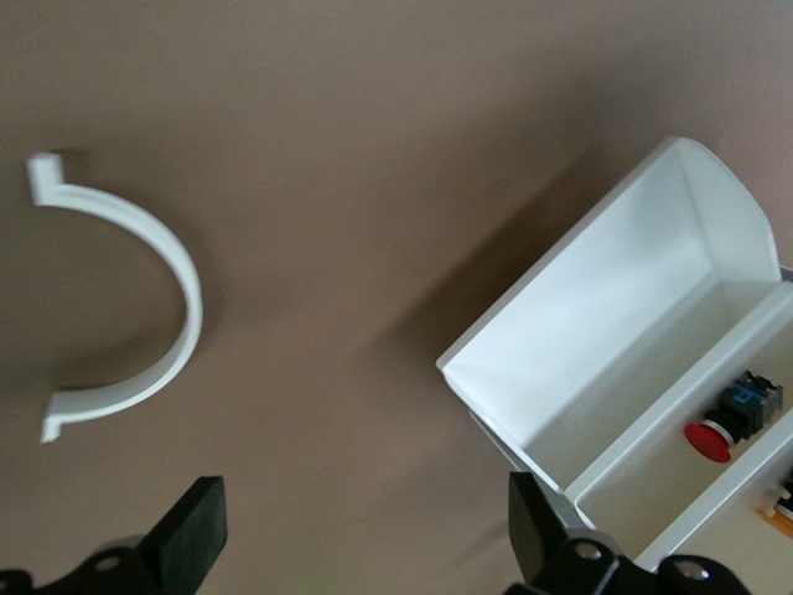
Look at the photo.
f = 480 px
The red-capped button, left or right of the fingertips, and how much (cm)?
26.1 to the right

